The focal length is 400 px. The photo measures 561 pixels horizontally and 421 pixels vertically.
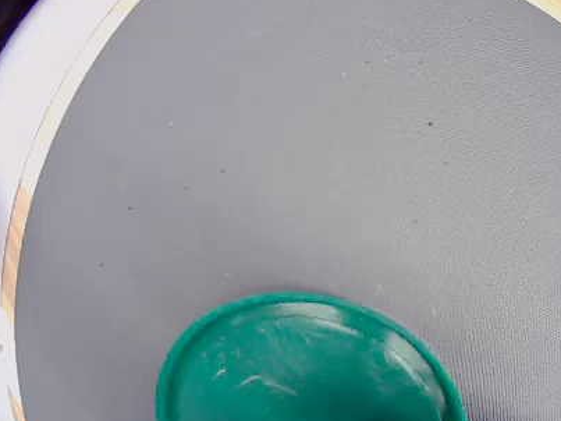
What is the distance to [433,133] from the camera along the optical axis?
8.9 cm

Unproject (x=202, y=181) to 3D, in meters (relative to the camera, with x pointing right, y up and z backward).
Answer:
(-0.021, 0.008, -0.105)

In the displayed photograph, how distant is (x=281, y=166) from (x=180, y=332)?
0.172 ft

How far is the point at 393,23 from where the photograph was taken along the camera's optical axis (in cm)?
9.6

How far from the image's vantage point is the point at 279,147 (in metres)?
0.100

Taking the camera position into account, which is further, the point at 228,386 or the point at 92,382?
the point at 92,382

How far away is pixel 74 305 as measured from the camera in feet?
0.385

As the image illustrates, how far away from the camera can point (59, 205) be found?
0.126 metres

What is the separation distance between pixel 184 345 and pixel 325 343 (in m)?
0.037

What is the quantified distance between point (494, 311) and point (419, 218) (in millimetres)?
29

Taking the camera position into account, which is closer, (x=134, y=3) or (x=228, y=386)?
(x=228, y=386)

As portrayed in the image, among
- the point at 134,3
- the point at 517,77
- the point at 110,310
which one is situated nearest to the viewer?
the point at 517,77

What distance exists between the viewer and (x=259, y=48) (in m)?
0.107

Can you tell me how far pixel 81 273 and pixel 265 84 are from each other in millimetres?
88

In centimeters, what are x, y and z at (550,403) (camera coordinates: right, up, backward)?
(7.0, -5.0, -6.9)

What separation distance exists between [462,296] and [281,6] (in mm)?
100

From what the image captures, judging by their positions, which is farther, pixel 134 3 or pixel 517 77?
pixel 134 3

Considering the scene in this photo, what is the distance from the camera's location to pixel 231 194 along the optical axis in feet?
0.334

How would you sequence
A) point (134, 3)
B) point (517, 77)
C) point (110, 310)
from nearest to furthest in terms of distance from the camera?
1. point (517, 77)
2. point (110, 310)
3. point (134, 3)

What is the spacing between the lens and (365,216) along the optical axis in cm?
9.1

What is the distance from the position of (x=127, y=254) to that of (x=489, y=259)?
0.330 ft

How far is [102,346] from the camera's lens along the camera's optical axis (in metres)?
0.111

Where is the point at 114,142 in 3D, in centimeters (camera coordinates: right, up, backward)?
(-5.9, 2.5, -11.9)
